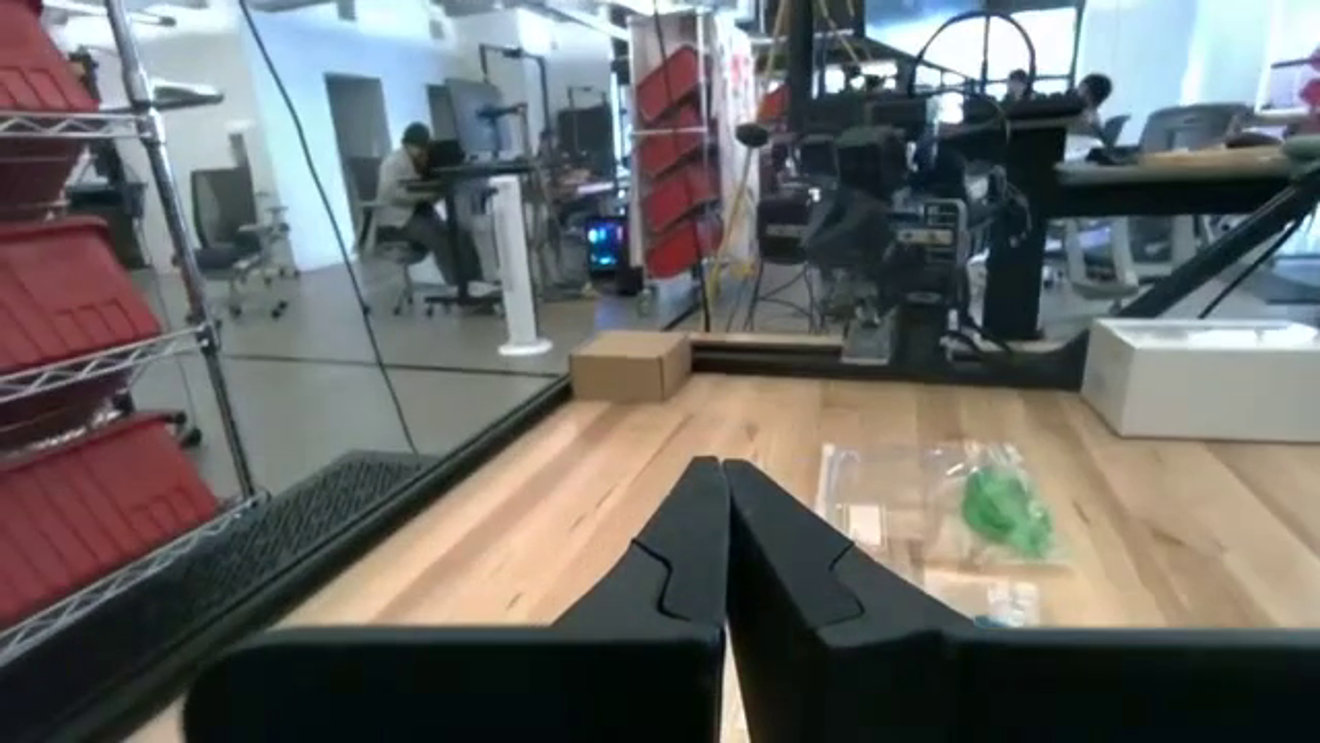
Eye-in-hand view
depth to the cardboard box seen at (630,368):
70.5 cm.
